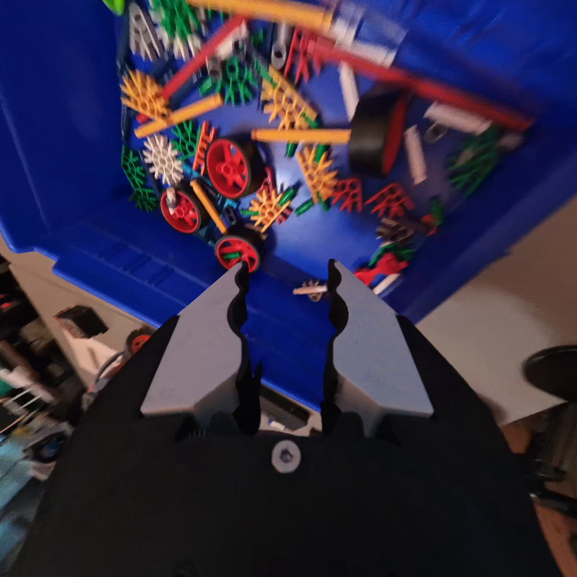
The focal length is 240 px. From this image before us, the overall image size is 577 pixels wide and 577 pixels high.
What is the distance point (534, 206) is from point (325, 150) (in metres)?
0.116

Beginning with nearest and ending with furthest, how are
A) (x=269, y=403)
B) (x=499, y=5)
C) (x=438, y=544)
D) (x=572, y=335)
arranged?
(x=438, y=544), (x=499, y=5), (x=572, y=335), (x=269, y=403)

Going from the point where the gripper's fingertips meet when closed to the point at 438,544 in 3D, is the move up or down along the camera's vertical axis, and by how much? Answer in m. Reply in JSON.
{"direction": "down", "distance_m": 0.057}

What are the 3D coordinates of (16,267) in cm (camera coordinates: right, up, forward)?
(-46.8, 3.5, 41.7)

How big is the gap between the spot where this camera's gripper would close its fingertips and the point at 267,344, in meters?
0.080

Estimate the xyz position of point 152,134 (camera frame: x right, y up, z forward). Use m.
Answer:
(-0.113, 0.128, 0.201)

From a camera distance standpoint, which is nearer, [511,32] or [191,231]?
[511,32]

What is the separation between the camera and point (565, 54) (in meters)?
0.074

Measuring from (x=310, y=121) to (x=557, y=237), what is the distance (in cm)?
17.9

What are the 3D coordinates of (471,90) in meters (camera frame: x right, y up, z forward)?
(0.098, 0.105, 0.129)

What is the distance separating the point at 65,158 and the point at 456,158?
26.9cm

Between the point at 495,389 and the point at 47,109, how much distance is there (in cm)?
44.1

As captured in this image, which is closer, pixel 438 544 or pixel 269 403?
pixel 438 544

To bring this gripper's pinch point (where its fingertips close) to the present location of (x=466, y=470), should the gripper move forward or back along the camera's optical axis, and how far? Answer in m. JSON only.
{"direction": "back", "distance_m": 0.101}

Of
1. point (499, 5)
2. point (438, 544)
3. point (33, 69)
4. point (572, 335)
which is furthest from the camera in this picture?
point (572, 335)

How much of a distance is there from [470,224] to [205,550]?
17.8 cm

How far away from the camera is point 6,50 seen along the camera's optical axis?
13.0 centimetres

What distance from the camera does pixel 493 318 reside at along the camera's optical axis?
20.6cm

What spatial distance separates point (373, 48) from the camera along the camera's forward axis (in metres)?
0.131

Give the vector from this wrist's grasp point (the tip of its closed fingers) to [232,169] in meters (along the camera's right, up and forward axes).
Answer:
(-0.041, 0.070, 0.023)

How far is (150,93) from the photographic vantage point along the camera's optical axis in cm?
17.1

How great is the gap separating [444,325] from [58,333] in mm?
746

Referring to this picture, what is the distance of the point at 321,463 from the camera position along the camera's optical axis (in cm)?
4.8

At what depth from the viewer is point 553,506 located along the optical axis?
0.241 meters

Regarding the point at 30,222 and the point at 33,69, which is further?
the point at 30,222

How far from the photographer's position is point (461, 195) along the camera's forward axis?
160mm

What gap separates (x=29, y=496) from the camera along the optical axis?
430.4 centimetres
